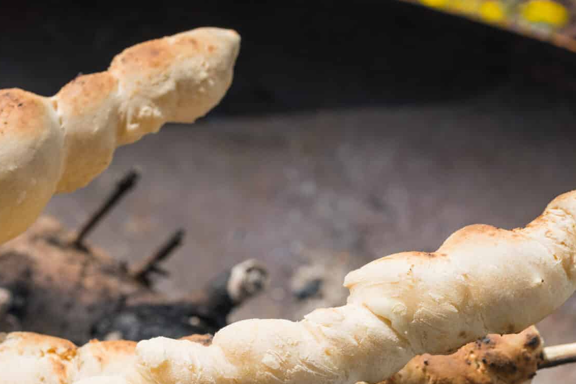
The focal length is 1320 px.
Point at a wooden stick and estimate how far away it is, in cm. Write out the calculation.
Pixel: (106, 206)
Opposite edges: (73, 245), (137, 169)
Size in pixels = √((137 − 73)² + (245 − 169)²) = 99 px
True size ≈ 5.0 cm
Depth = focal length × true size / size in pixels = 1320 × 5.0 / 99 = 66.7 cm
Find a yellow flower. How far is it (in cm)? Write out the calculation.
Pixel: (544, 12)
Opposite edges: (520, 8), (568, 17)
Size in pixels = √((568 − 520)² + (17 − 8)²) = 49 px
True size ≈ 4.6 cm
Depth = focal length × true size / size in pixels = 1320 × 4.6 / 49 = 123.9 cm
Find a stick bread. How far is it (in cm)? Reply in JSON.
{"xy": [339, 335], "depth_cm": 43.7}
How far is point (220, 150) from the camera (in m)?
0.83
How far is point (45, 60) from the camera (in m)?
0.83
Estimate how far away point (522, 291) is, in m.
0.44
